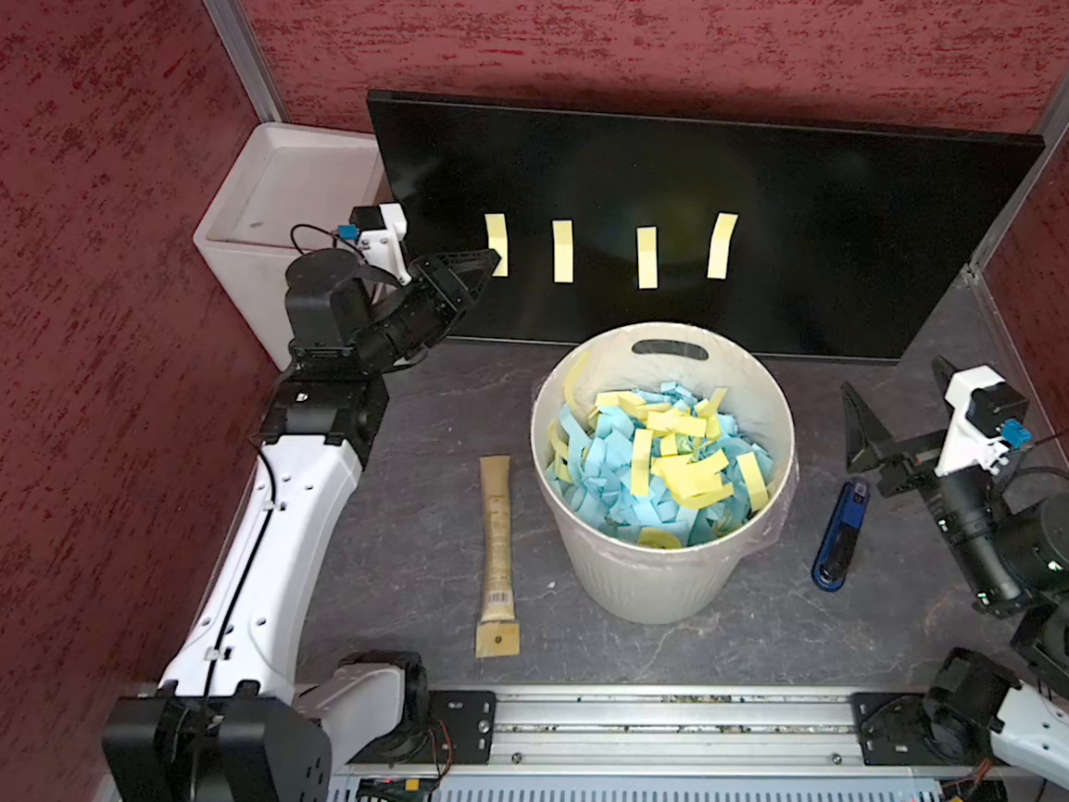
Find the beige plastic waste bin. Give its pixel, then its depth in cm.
(637, 582), 68.7 cm
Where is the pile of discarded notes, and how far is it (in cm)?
(662, 465), 70.1 cm
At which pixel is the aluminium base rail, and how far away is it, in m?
(540, 730), 0.761 m
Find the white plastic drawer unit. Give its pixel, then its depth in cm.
(284, 197), 96.6 cm
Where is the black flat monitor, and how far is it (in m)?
(819, 241), 1.157 m
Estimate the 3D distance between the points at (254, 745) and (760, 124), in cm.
57.2
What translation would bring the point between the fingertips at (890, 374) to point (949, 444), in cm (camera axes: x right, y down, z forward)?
0.7, 4.5, -10.1
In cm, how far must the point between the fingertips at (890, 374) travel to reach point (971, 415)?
12.1
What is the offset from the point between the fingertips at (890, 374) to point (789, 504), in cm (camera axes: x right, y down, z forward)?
-8.9, 12.7, 2.0
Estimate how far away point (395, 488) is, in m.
0.94
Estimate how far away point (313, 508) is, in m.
0.48
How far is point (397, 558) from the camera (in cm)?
88.2
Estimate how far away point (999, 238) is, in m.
1.21
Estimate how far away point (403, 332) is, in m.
0.61
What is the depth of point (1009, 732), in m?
0.62
